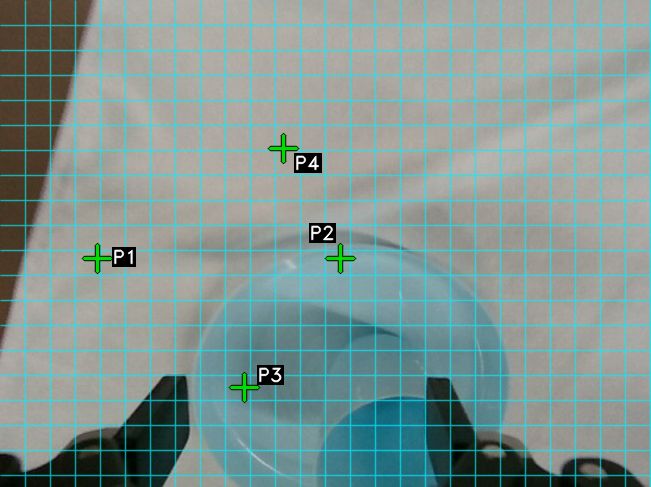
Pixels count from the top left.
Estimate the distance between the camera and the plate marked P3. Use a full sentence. The picture puts the plate marked P3 at a depth of 30.0cm.
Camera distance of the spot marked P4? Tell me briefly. The depth of the spot marked P4 is 26.7cm.
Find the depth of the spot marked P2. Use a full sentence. The camera is separated from the spot marked P2 by 28.1cm.
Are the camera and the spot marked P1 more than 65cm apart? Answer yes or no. No.
